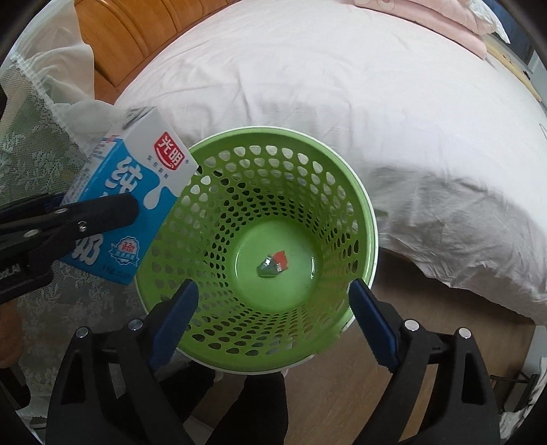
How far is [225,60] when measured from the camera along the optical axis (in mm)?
344

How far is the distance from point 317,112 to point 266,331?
12.50 inches

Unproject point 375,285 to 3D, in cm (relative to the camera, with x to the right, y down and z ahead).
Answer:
(35.6, 21.1, 65.1)

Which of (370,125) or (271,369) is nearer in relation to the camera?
(271,369)

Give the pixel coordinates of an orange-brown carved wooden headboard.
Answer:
(137,37)

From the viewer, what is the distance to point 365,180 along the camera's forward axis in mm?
255

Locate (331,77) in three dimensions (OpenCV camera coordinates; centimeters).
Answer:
(9.7, -24.5, 27.8)

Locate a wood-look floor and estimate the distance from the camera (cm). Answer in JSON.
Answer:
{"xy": [427, 318], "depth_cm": 57.1}

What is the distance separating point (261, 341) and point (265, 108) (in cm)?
32.0

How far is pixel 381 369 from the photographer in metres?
0.56

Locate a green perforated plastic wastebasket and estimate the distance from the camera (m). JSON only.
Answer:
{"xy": [342, 191], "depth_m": 0.221}

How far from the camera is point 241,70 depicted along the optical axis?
1.044 feet

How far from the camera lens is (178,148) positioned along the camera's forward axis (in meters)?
0.13

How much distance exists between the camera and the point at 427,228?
27.2cm

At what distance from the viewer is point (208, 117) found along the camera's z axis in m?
0.31

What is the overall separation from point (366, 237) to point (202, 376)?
0.66m

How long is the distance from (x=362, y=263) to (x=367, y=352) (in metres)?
0.64

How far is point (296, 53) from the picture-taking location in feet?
1.04

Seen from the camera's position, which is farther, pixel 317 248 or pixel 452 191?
pixel 317 248

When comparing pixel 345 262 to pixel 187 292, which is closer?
pixel 187 292
